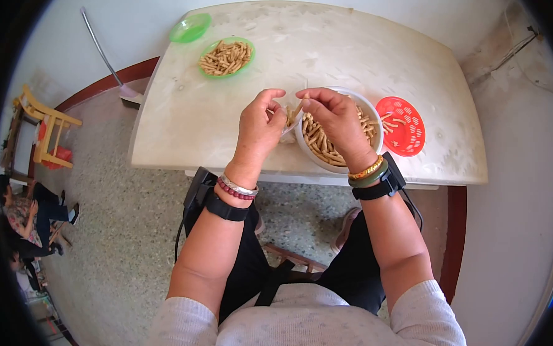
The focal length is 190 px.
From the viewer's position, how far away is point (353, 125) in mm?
249

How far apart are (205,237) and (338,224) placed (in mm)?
705

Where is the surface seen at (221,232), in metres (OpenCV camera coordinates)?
(-0.081, 0.087, 0.265)

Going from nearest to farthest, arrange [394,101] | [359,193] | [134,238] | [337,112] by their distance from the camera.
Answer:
1. [337,112]
2. [359,193]
3. [394,101]
4. [134,238]

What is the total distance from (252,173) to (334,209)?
0.693m

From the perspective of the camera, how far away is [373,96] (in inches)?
18.32

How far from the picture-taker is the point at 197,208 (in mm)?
279

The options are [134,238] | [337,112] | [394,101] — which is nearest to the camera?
[337,112]

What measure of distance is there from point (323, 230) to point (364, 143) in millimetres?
662

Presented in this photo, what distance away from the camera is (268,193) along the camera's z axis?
0.861 metres

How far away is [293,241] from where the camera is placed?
83.5cm

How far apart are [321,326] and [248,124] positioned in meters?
0.304

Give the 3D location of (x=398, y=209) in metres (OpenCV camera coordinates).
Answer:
(0.185, 0.056, 0.245)

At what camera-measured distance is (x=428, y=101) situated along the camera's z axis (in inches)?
18.82

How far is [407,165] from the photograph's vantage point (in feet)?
1.418

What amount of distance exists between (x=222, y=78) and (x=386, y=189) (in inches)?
19.27

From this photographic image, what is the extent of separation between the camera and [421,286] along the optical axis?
0.590ft

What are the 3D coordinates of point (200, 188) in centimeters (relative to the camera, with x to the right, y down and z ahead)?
(-11.6, 2.3, 27.6)

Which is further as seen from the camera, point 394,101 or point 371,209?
point 394,101

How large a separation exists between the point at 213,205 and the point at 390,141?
448mm

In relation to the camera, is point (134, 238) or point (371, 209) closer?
point (371, 209)

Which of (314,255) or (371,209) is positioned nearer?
(371,209)

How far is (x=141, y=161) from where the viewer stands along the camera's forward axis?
0.453 m
